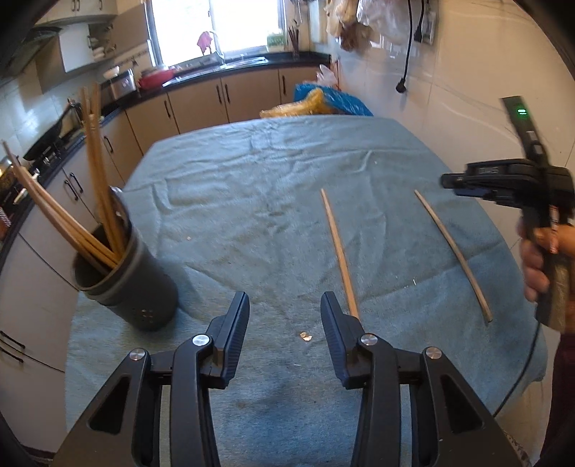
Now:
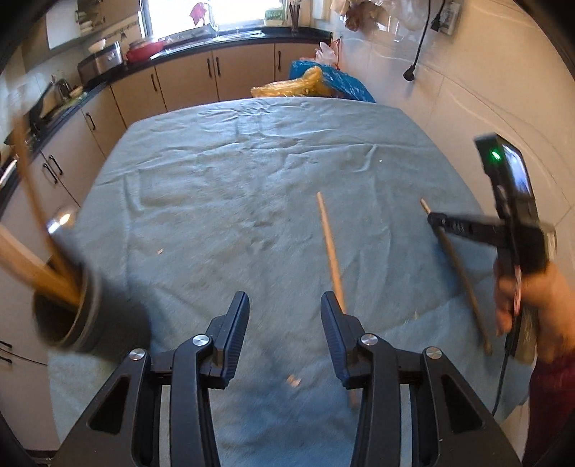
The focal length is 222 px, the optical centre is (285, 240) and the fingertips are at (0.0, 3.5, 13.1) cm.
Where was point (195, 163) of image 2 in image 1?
[216, 172]
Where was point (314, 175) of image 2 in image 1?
[318, 176]
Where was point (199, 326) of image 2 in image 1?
[222, 294]
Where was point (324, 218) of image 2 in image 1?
[328, 207]
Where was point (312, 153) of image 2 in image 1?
[316, 160]
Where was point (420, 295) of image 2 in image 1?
[417, 266]
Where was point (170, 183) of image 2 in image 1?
[195, 188]
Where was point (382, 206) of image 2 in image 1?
[377, 197]
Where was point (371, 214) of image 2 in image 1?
[368, 204]
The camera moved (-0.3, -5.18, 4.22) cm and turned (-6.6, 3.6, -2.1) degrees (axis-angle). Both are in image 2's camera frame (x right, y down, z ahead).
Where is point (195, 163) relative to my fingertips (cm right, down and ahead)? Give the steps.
Same point in image 1: (216, 172)
Lens distortion: too large to triangulate
Depth by eye ≈ 30.2 cm
Right of the camera ≈ -13.6 cm
Down from the camera ≈ -11.8 cm
From the fingertips = (right, down, depth) − fingertips = (-13.6, -11.8, 30.2) − (0.0, 3.5, 13.1) = (-13.6, -15.3, 17.1) cm
Is that point where the fingertips would close? no
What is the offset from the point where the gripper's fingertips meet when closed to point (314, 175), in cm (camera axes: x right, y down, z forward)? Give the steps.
Same point in image 1: (318, 176)
Lens distortion: small
With the camera's turn undone = (318, 176) rotated by (6.6, -3.6, 2.1) degrees = (308, 149)
Parallax in y = 149 − 175 = -26 px
Pixels from centre = 149 − 240 = -91 px
Depth = (focal length × move down − pixels from centre × move ahead) / parallax = (222 × (-5.18) − (-91) × 4.22) / (-26) = (-1149.96 − (-384.02)) / (-26) = -765.94 / (-26) = 29.5 cm
Right of the camera ≈ 4.1 cm
Down from the camera ≈ -9.1 cm
From the fingertips = (right, down, depth) − fingertips = (4.1, -9.1, 29.5) − (0.0, 3.5, 13.1) = (4.1, -12.6, 16.4) cm
Is that point where the fingertips would close? no
